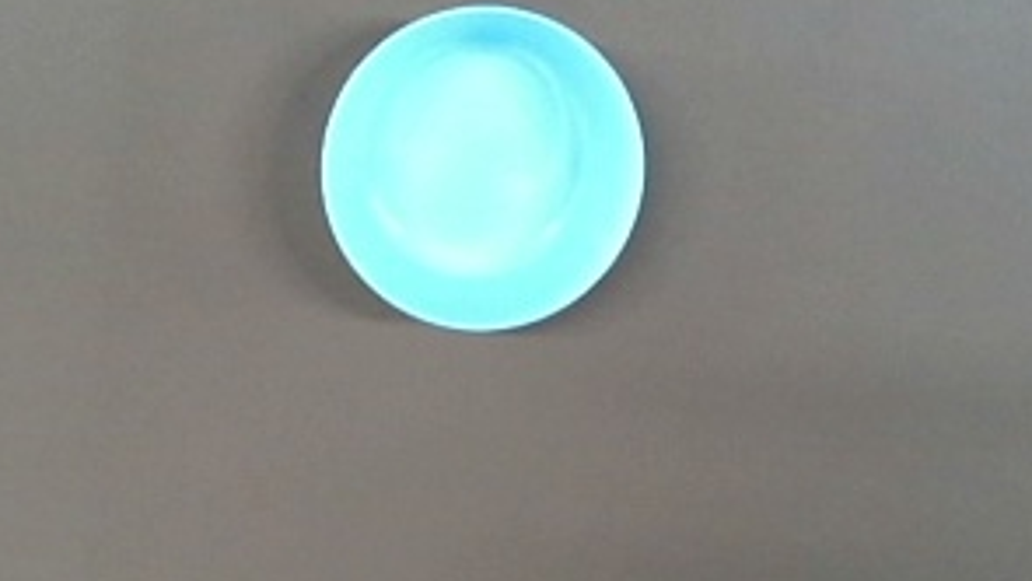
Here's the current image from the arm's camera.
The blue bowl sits 53 cm from the camera.
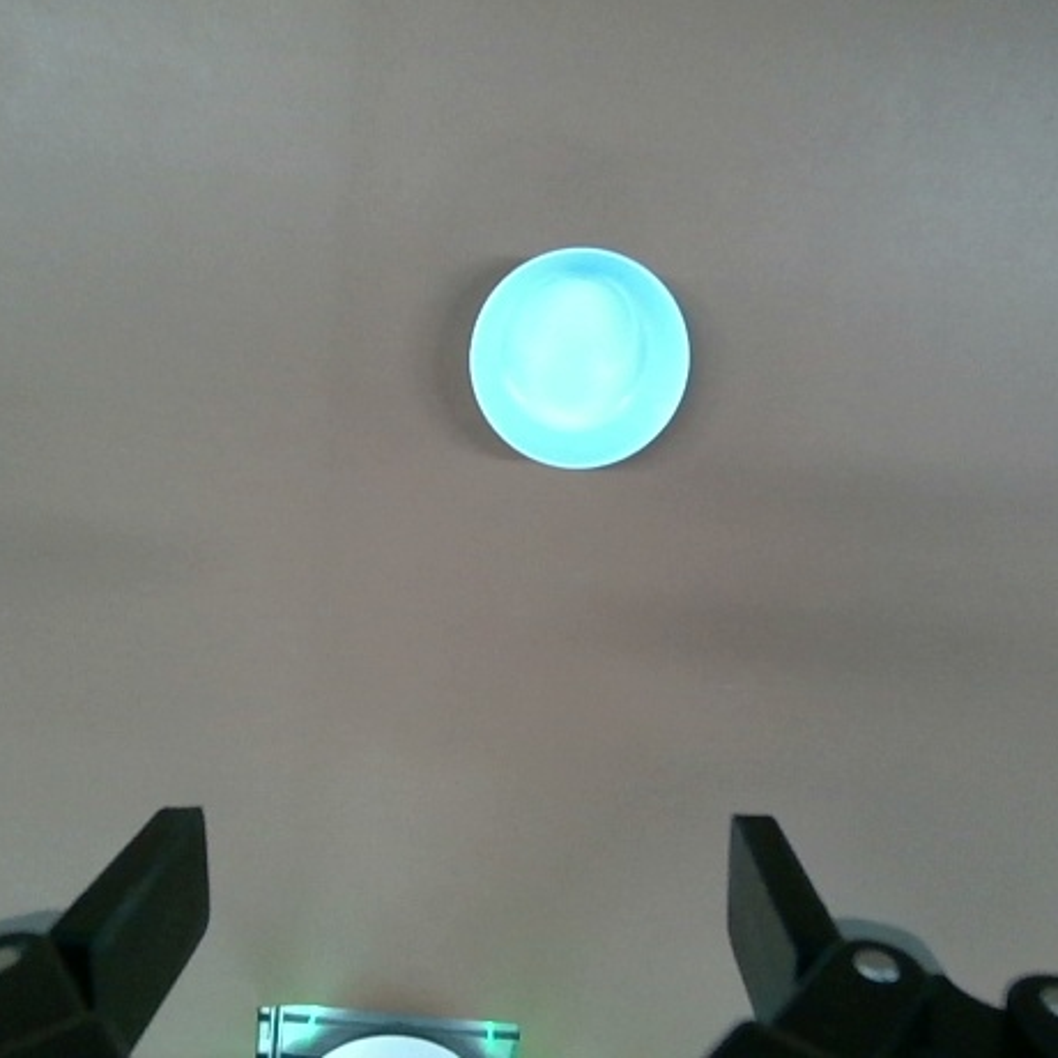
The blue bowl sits 52 cm from the camera.
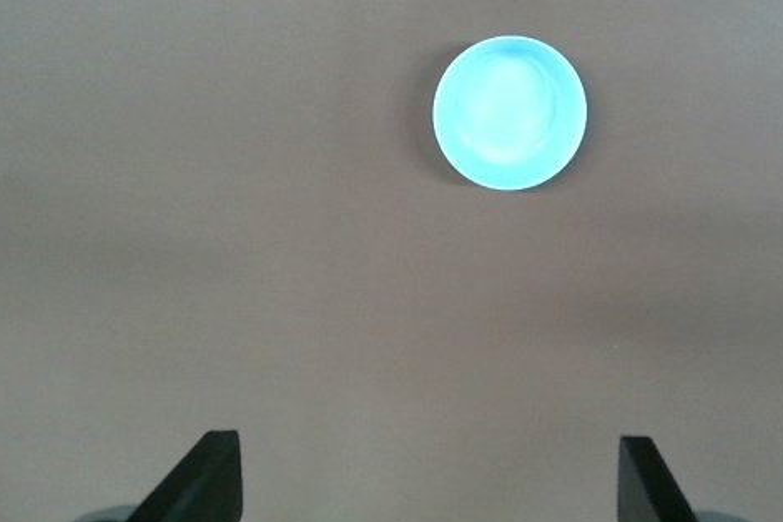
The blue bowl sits 53 cm from the camera.
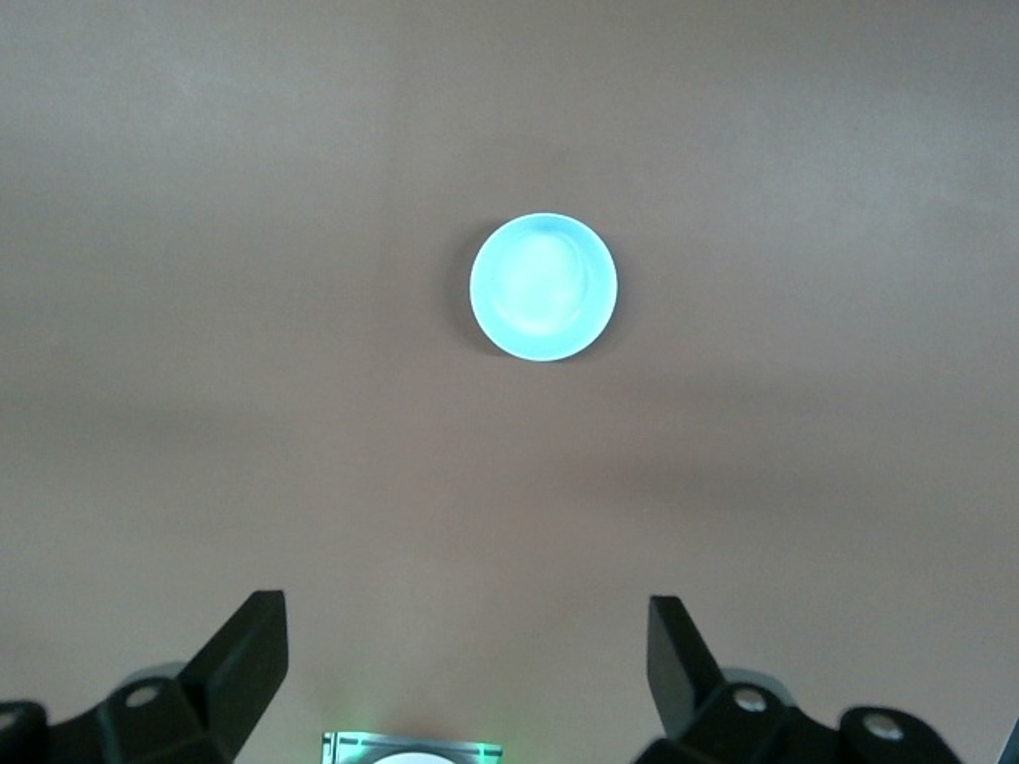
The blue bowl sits 53 cm from the camera.
